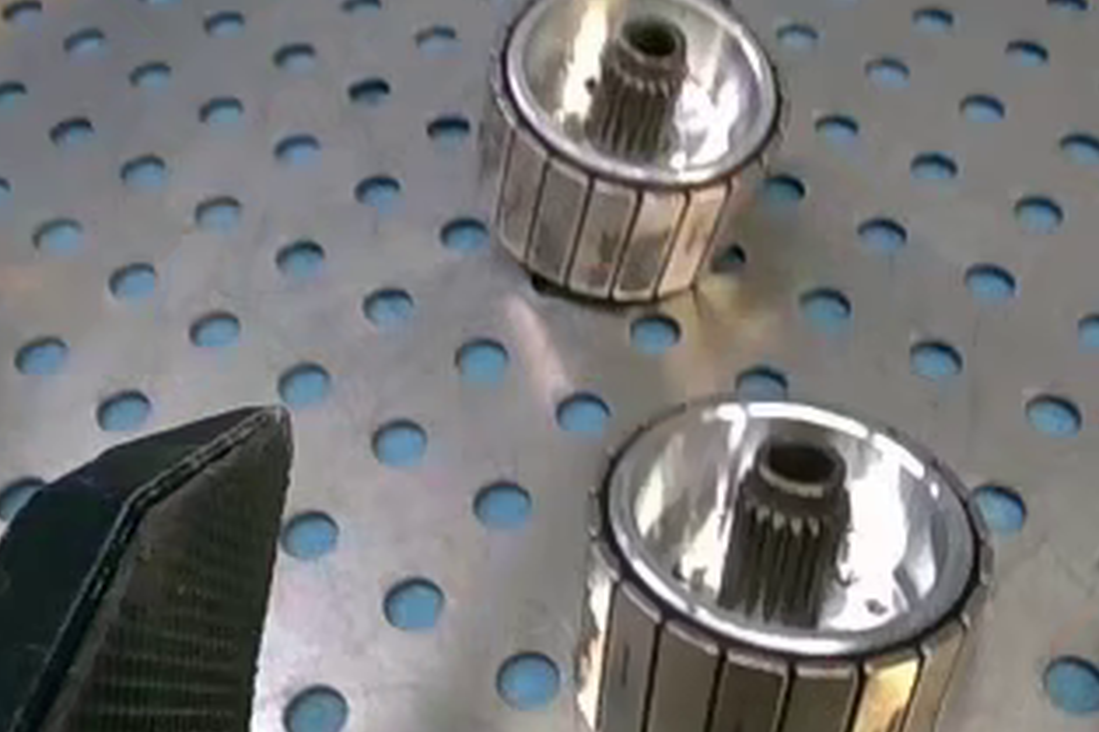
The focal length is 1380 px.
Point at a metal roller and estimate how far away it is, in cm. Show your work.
Location: (792, 565)
Edge pixels: (590, 597), (966, 635)
Size in the image = sqrt((966 - 590)^2 + (635 - 597)^2) = 378 px
Real size ≈ 3.3 cm
Distance from the camera = focal length * real size / size in the image = 1380 * 3.3 / 378 = 12.0 cm
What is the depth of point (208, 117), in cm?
19.8
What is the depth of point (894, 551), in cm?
12.0
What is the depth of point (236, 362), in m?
0.166
